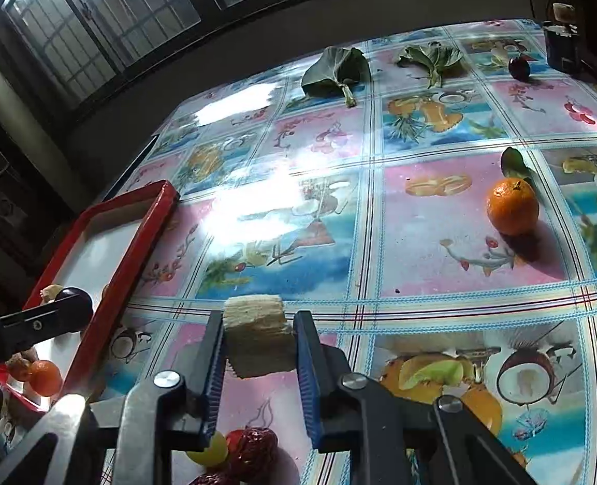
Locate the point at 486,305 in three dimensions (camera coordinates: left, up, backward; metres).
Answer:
(-0.108, -0.035, -0.156)

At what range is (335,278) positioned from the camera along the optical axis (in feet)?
0.689

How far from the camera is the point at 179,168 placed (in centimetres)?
44.6

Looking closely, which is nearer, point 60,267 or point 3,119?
point 60,267

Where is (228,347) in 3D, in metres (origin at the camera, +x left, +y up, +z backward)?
(0.026, -0.039, -0.112)

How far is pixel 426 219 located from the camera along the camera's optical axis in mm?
213

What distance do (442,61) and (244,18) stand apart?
1.090 metres

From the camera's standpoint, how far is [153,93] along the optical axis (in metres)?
1.374

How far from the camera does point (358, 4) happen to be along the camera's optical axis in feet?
3.187

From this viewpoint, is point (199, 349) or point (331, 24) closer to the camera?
point (199, 349)

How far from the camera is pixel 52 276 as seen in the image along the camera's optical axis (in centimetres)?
35.4

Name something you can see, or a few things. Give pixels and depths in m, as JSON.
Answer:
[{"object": "orange", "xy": [512, 206], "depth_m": 0.160}, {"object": "pale sugarcane chunk", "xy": [258, 335], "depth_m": 0.114}]

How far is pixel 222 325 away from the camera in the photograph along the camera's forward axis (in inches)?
4.33

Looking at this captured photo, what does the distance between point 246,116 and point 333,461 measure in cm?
49.0

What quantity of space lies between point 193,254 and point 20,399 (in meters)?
0.234

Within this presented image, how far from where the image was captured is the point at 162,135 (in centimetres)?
60.0

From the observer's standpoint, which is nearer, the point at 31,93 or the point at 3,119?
the point at 3,119

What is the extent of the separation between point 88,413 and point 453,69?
19.08 inches
